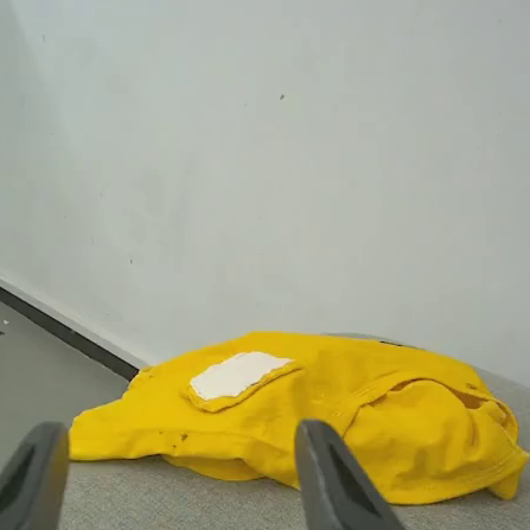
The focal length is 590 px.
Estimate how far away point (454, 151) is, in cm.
65.2
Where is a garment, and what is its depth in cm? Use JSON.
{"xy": [209, 412], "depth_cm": 37.9}
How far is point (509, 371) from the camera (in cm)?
67.8
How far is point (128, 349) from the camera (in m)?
1.208
